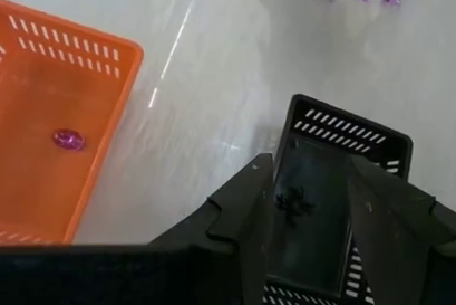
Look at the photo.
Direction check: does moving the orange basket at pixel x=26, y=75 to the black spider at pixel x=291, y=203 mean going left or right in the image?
right
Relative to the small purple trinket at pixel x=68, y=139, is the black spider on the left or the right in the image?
right
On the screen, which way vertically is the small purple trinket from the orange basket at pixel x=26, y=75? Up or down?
down
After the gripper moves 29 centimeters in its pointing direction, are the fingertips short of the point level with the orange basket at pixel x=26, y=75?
No.
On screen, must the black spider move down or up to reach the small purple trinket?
up
